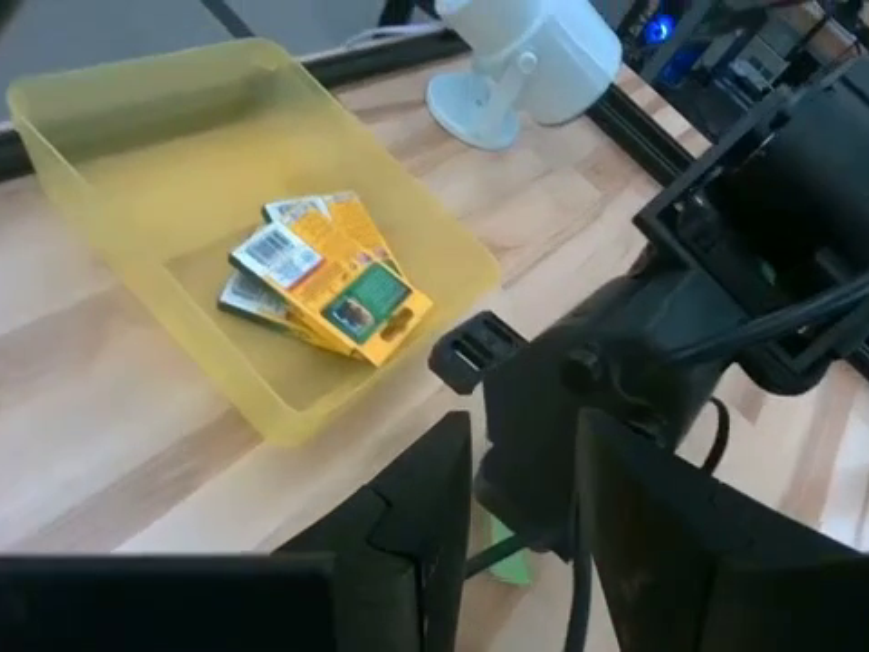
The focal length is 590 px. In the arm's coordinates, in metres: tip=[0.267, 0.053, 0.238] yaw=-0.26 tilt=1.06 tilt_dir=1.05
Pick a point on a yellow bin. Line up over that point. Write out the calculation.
Yellow bin: at (172, 138)
Going straight down, the gripper lands at: (281, 650)
Gap right in the picture ≈ -0.146 m
Gap up in the picture ≈ 0.317 m
Picture right, in the arm's axes = (cos(yaw), sin(yaw)) = (cos(-0.26), sin(-0.26)) = (0.966, -0.257)
Picture up, in the arm's axes = (-sin(yaw), cos(yaw)) = (0.257, 0.966)
Move = gap right × picture right + gap up × picture up = -0.146 × (0.966, -0.257) + 0.317 × (0.257, 0.966) = (-0.060, 0.344) m
Goal = tip + move = (0.267, 0.053) + (-0.060, 0.344) = (0.207, 0.397) m
Length of the move = √((-0.060)² + 0.344²) = 0.349 m
Lined up before moving (within 0.02 m)? 0.349 ≥ 0.02, so no
